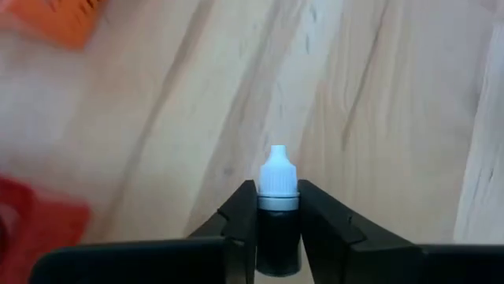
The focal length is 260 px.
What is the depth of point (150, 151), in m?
0.154
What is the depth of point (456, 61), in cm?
15.6
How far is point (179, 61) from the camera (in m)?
0.165
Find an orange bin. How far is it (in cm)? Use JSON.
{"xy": [58, 20], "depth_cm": 14.3}
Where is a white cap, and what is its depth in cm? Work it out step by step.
Pixel: (277, 176)
Edges: (260, 171), (295, 171)
Apparent span = 295 - 260 = 35 px
Physical span ≈ 1.3 cm
Depth = focal length × physical span / apparent span = 260 × 1.3 / 35 = 9.7 cm
